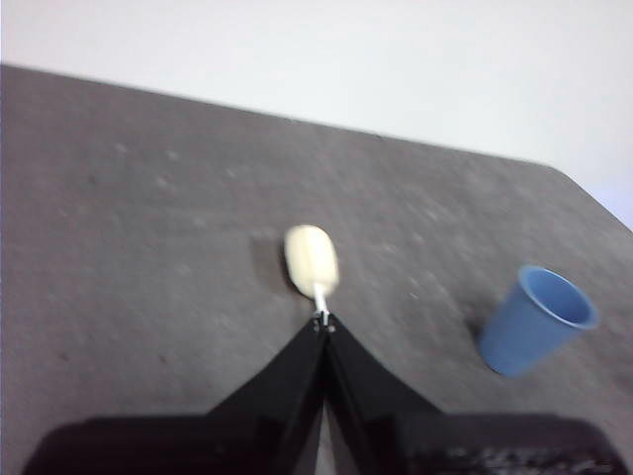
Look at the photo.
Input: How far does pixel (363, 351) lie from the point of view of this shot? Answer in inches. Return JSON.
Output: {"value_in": 4.0}
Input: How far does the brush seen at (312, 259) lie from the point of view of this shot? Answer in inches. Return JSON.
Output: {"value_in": 17.4}
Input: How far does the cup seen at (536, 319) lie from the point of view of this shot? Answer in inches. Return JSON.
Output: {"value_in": 17.1}
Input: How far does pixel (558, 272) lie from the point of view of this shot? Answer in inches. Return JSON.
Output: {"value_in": 28.7}
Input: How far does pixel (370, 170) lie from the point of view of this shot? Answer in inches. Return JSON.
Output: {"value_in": 30.5}
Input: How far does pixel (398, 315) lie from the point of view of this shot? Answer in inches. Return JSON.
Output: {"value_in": 20.4}
